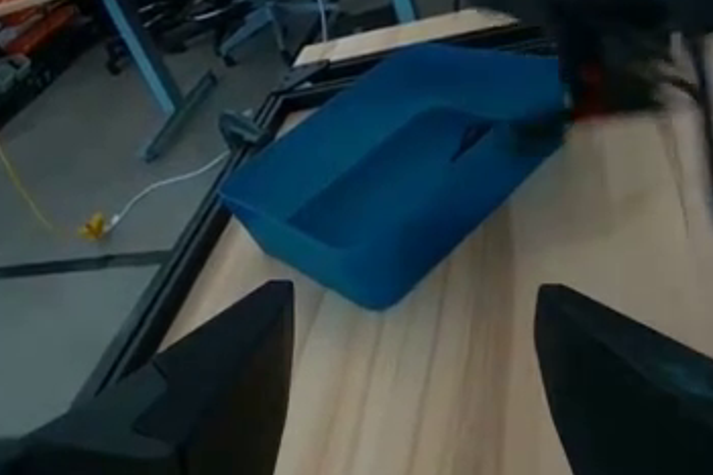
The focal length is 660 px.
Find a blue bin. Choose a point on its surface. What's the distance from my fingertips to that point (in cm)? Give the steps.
Where the fingertips would meet: at (428, 320), depth ≈ 11.0 cm
Blue bin: at (365, 194), depth ≈ 60.0 cm
Forward = object depth - fingertip depth = 60.0 - 11.0 = 49.0 cm
Right of the fingertips ≈ -1.1 cm
Down from the fingertips ≈ -2.8 cm
Distance = √(forward² + right² + down²) = √(49.0² + (-1.1)² + (-2.8)²) = 49.1 cm
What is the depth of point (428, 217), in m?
0.465
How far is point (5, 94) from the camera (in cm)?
442.2
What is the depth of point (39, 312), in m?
2.419
